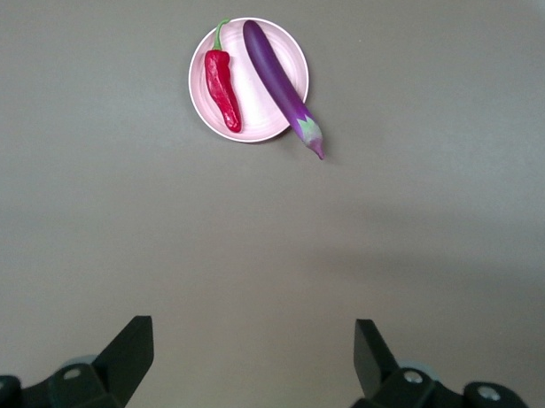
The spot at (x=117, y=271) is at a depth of 64.8 cm.
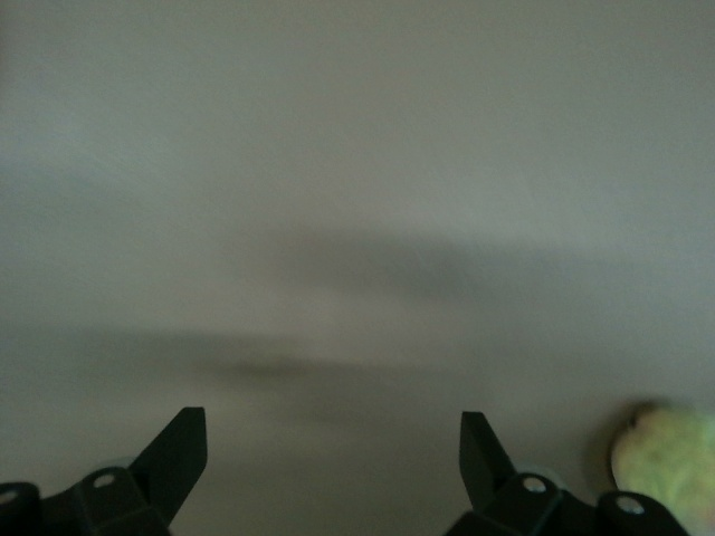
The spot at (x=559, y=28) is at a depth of 23.8 cm.
